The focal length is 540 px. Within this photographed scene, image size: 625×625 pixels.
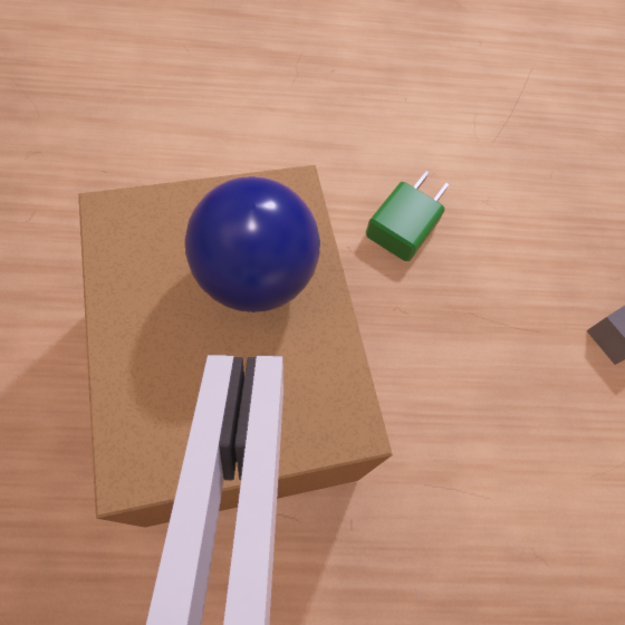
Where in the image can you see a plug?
[405, 219]

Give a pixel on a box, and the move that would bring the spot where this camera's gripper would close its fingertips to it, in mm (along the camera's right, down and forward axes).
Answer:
(183,326), offset (-26, -12, 38)

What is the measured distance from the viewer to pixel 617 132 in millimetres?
332

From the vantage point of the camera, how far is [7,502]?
0.22 metres

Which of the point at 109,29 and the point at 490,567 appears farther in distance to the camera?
the point at 109,29

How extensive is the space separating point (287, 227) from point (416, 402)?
13.1 centimetres

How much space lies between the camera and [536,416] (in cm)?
25.3

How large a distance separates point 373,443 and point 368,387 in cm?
1.8

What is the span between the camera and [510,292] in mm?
280

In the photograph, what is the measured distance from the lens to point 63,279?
26.3 cm

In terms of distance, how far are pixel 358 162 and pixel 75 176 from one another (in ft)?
0.51

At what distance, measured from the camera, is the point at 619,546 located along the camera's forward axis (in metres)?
0.23

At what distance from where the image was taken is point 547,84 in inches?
13.54

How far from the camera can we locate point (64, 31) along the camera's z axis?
12.95 inches

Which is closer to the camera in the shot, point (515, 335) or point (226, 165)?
point (515, 335)

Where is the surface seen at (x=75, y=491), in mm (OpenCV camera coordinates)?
(-99, 75, 224)

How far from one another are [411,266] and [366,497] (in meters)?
0.12

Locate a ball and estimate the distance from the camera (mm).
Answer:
(252, 243), 150 mm

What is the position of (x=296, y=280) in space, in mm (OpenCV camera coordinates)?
(-5, -10, 161)

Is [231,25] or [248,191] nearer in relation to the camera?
[248,191]
